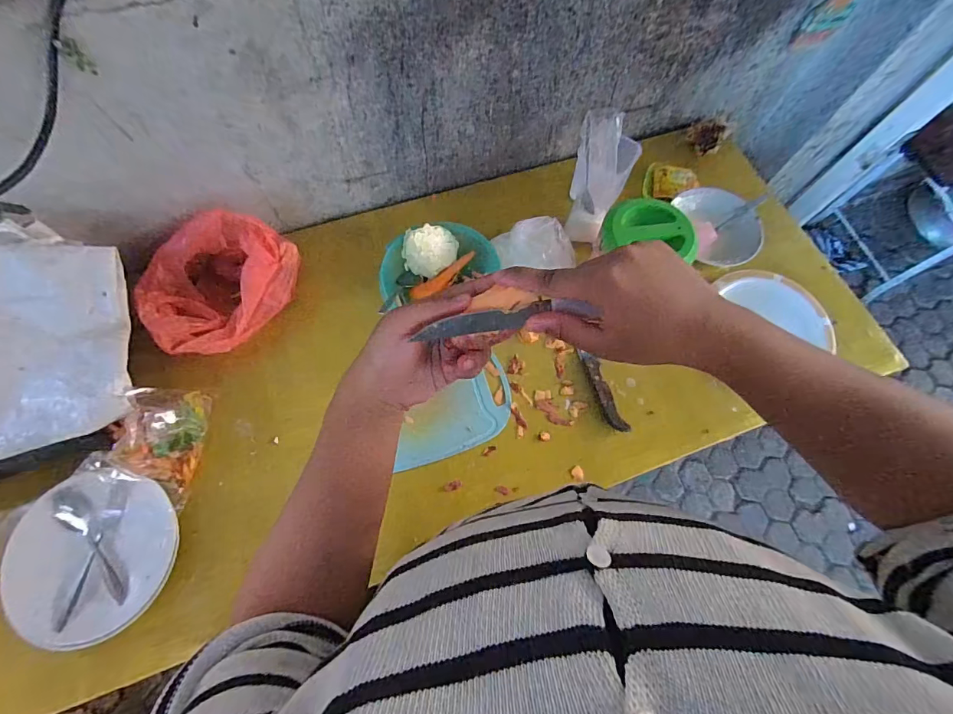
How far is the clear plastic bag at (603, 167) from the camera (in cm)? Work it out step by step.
Opposite edges: (617, 110), (591, 243)
Physical span across the line of sight ≈ 22.5 cm
Span in pixels = √((617 − 591)² + (243 − 110)²) = 136 px
Focal length ≈ 430 px
Depth = focal length × physical span ÷ span in pixels = 430 × 22.5 ÷ 136 = 71.1 cm
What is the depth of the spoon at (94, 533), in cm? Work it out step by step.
Opposite edges: (113, 482), (120, 605)
Physical span across the line of sight ≈ 15.5 cm
Span in pixels = √((120 − 113)² + (605 − 482)²) = 123 px
Depth = focal length × physical span ÷ span in pixels = 430 × 15.5 ÷ 123 = 54.2 cm
